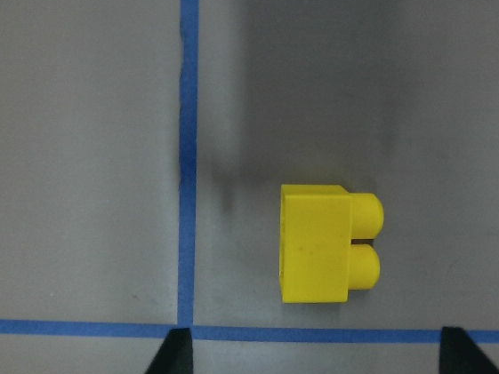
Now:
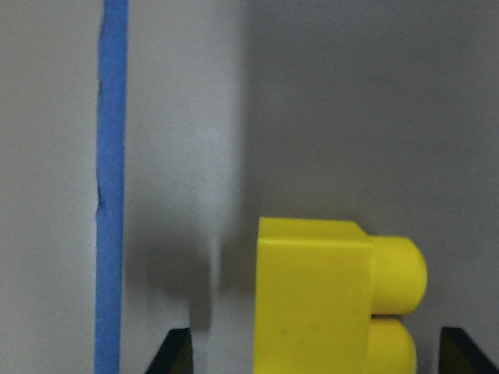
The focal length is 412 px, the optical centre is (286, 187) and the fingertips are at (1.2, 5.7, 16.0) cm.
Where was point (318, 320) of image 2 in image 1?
[320, 242]
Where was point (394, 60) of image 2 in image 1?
[360, 84]
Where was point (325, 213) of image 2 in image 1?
[321, 179]
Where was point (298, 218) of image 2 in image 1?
[305, 183]
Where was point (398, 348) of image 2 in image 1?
[369, 259]
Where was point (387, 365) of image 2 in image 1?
[362, 269]
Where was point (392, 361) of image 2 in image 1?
[365, 267]
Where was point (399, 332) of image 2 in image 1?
[369, 249]
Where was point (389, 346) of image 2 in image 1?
[363, 257]
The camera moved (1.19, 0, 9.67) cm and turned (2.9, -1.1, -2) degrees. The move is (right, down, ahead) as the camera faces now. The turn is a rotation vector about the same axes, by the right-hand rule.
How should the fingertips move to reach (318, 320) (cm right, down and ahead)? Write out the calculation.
Same point in image 1: (320, 242)
Lens distortion: small
With the camera's turn undone = (320, 242) rotated by (-2.9, 1.1, 2) degrees = (326, 265)
Disparity in y = 265 - 320 = -55 px
Pixels from centre = 265 - 187 = 78 px
Depth = (focal length · move down - pixels from centre · move ahead) / disparity = (412 · 0 - 78 · 9.67) / (-55) = (0 - 754.26) / (-55) = -754.26 / (-55) = 13.7 cm
Right of the camera = (x - centre x) · depth / focal length = (318 - 286) · 13.7 / 412 = 1.1 cm
Down from the camera = (y - centre y) · depth / focal length = (320 - 187) · 13.7 / 412 = 4.4 cm
Offset = (right, down, depth) - fingertips = (1.1, 4.4, 13.7) - (1.2, 5.7, 16.0) = (-0.1, -1.3, -2.3) cm
If I closed now, would that point be between the fingertips? maybe
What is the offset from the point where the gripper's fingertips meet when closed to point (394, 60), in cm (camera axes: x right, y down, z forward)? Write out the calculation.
Same point in image 1: (360, 84)
Lens distortion: small
With the camera's turn undone = (360, 84) rotated by (-2.9, 1.1, 2) degrees = (370, 108)
Disparity in y = 108 - 60 = 48 px
Pixels from centre = 108 - 187 = -79 px
Depth = (focal length · move down - pixels from centre · move ahead) / disparity = (412 · 0 - (-79) · 9.67) / 48 = (0 - (-763.93)) / 48 = 763.93 / 48 = 15.9 cm
Right of the camera = (x - centre x) · depth / focal length = (394 - 286) · 15.9 / 412 = 4.2 cm
Down from the camera = (y - centre y) · depth / focal length = (60 - 187) · 15.9 / 412 = -4.9 cm
Offset = (right, down, depth) - fingertips = (4.2, -4.9, 15.9) - (1.2, 5.7, 16.0) = (3.0, -10.6, -0.1) cm
If I closed now, would that point be between the fingertips? no
